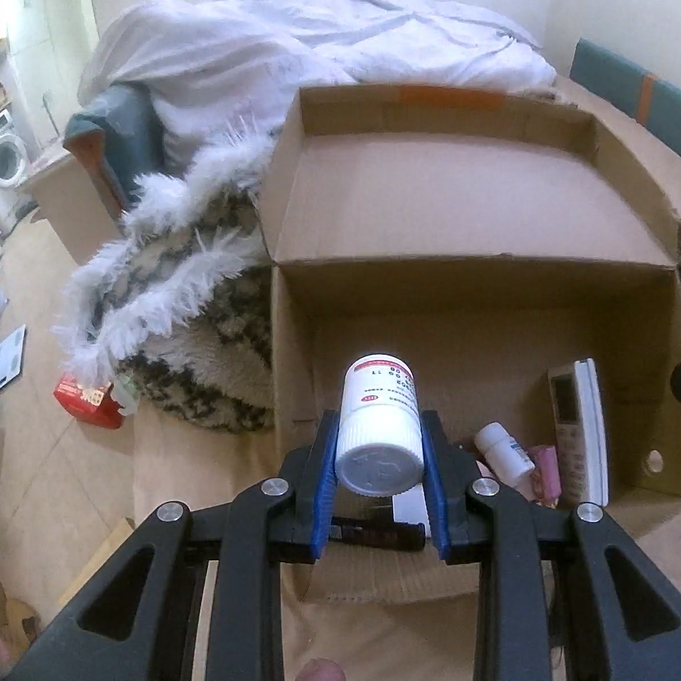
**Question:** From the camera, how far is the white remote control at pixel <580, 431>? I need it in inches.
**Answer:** about 9 in

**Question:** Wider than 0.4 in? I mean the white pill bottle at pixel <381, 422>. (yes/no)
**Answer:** yes

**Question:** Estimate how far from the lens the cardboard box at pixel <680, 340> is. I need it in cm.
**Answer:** about 19 cm

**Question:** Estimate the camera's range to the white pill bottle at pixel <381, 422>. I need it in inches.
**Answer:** about 4 in

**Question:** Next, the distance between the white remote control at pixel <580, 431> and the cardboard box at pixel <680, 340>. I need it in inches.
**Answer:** about 4 in

